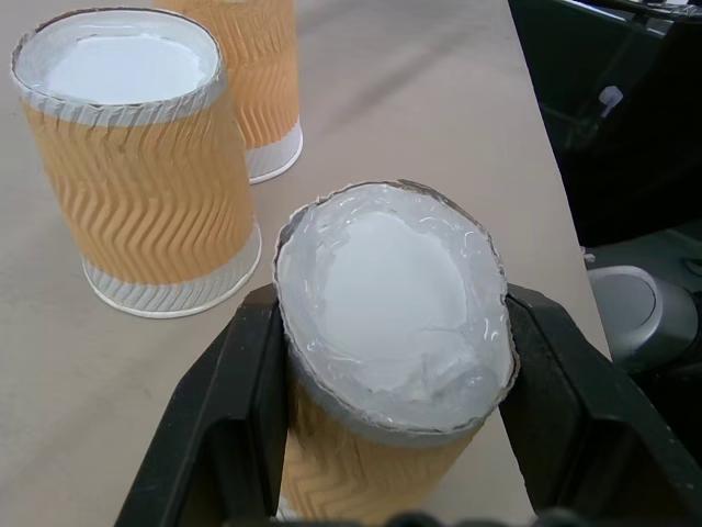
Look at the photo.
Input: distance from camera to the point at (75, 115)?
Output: approx. 107 mm
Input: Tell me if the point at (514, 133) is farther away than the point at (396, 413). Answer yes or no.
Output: yes
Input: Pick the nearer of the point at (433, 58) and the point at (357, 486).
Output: the point at (357, 486)
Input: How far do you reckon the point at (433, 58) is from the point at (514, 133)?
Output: approx. 91 mm
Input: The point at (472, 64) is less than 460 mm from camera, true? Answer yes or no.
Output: yes
